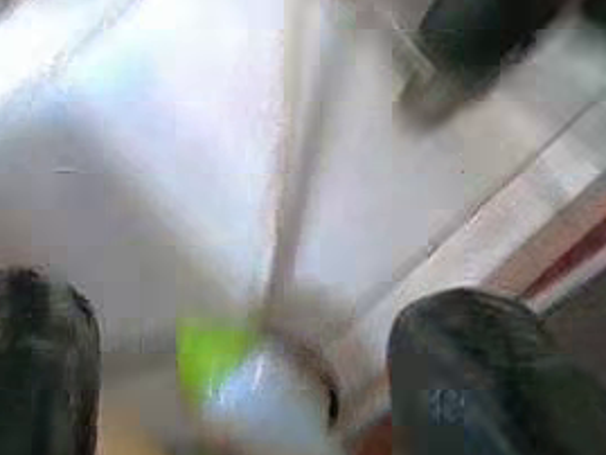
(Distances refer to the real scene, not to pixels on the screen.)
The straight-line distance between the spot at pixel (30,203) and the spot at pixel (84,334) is 477 millimeters.
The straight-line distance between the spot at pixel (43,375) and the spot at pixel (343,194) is 514 millimeters.
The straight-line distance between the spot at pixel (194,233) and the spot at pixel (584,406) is 495 millimeters.
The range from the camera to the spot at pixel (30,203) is 545 millimeters.
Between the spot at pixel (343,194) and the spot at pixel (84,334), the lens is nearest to the spot at pixel (84,334).
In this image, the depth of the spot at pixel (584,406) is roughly 78 millimeters.
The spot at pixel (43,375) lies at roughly 75 millimeters from the camera.
